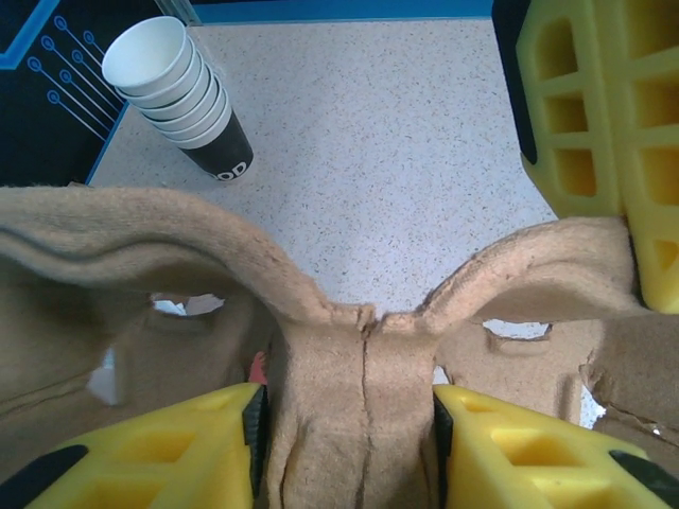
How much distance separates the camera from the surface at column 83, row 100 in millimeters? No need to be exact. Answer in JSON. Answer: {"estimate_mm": 603}
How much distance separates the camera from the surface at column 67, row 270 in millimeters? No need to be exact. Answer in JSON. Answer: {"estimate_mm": 74}
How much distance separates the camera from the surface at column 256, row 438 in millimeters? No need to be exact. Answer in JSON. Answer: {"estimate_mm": 80}
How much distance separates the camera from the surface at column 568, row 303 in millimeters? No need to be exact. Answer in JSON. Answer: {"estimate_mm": 84}
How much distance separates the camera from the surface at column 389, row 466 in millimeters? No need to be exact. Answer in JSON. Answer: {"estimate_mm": 71}
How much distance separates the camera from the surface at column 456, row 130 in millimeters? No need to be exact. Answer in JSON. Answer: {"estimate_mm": 500}
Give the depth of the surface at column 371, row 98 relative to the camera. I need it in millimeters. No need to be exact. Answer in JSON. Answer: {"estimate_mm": 548}
